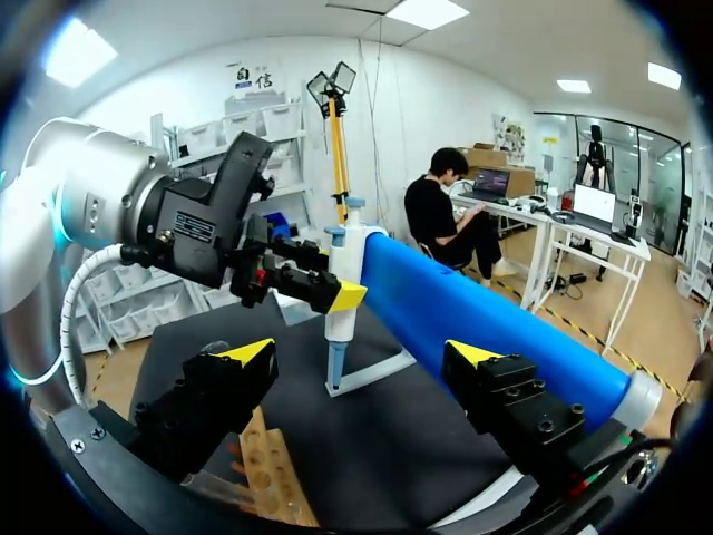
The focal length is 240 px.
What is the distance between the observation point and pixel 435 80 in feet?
7.746

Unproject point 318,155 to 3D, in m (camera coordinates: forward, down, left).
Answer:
(2.125, -1.028, 0.424)

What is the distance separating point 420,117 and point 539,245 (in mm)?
2133

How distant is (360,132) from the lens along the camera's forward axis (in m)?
2.225

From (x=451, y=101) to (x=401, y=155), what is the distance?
4.168 ft

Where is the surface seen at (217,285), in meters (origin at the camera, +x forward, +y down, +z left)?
(0.149, 0.019, 0.105)

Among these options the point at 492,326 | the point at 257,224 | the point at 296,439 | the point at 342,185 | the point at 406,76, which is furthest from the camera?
the point at 406,76

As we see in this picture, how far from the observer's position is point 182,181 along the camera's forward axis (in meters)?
0.122

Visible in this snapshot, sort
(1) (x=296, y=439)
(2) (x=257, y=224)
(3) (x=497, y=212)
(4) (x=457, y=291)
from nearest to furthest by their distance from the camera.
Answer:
(4) (x=457, y=291) → (2) (x=257, y=224) → (1) (x=296, y=439) → (3) (x=497, y=212)

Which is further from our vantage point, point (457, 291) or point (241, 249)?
point (241, 249)

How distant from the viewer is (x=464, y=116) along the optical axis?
107.86 inches

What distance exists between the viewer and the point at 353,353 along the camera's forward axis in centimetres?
42.5

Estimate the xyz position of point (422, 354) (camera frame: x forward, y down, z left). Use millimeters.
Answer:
(146, 64, -42)

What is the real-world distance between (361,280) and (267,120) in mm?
1734

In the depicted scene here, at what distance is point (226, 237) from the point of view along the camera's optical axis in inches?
5.41

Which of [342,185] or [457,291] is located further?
[342,185]

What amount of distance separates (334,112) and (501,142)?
333.0cm

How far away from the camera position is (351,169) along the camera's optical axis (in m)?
2.329

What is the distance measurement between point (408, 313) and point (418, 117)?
2999 millimetres

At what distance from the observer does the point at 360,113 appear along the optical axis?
7.050ft

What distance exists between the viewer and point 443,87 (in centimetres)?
244.8

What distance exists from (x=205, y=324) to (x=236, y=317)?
0.100 meters

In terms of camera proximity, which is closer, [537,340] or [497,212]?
[537,340]
